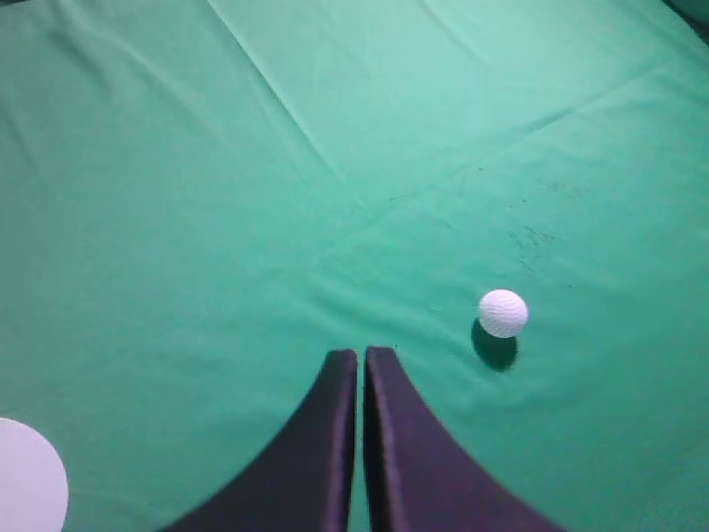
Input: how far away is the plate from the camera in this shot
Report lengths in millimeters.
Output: 360 mm
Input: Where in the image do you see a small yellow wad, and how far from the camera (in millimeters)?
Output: No small yellow wad in view, so I can't say.
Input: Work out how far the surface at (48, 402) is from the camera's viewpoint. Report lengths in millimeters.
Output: 387 mm
